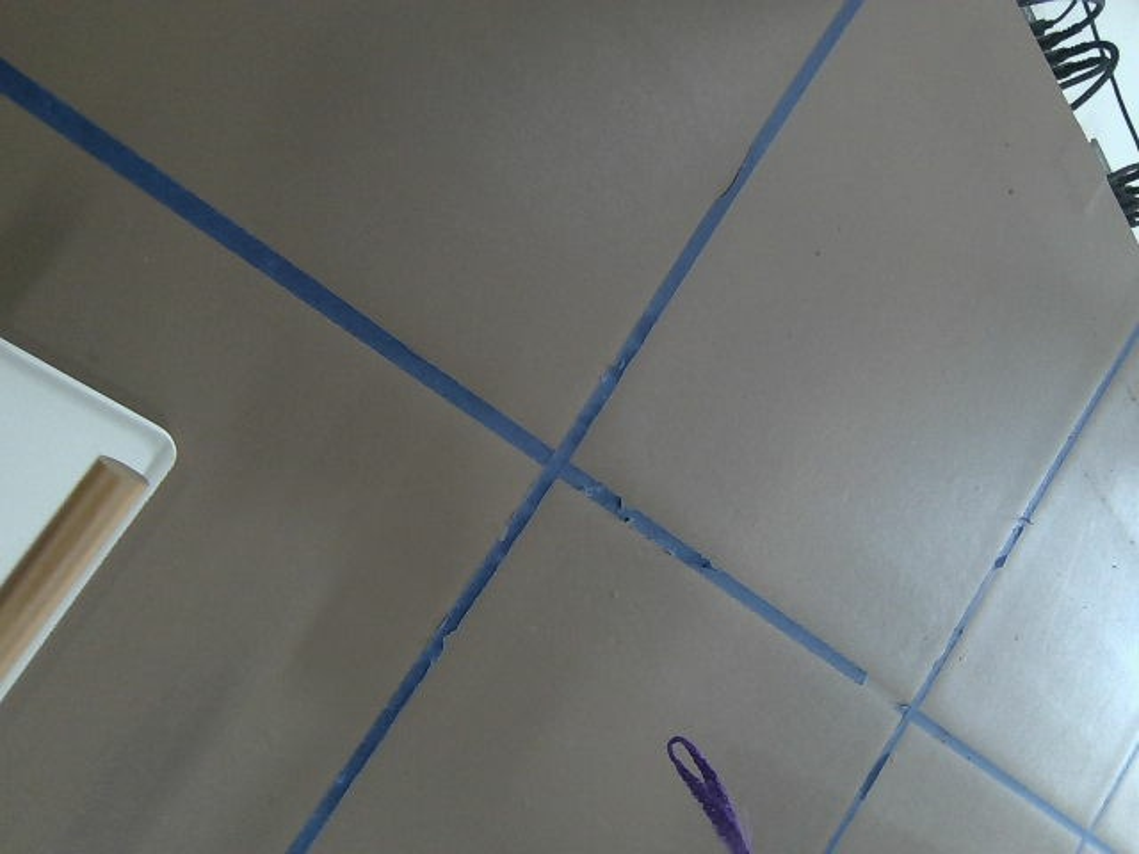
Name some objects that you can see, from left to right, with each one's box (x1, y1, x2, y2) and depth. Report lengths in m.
wooden cylinder: [0, 457, 148, 680]; 0.223 m
white tray: [0, 340, 176, 699]; 0.305 m

